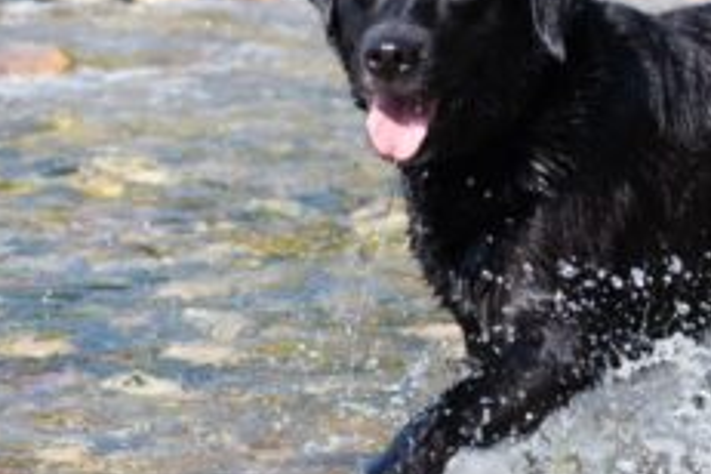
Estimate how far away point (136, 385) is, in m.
7.402
